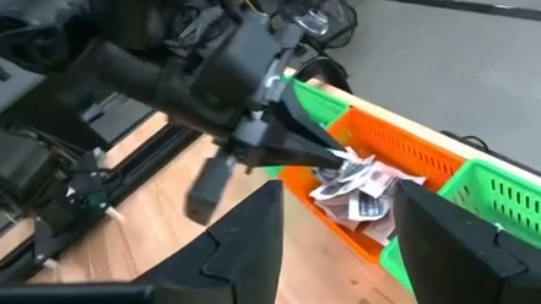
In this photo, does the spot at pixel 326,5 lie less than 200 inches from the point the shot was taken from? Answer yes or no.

yes

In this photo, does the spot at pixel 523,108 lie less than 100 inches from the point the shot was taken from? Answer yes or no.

yes

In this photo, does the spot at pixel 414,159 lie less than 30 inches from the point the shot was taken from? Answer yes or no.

yes

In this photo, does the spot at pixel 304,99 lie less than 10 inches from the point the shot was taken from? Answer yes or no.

no

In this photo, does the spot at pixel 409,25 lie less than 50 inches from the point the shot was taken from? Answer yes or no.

no

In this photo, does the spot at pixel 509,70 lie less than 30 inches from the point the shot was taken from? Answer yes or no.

no

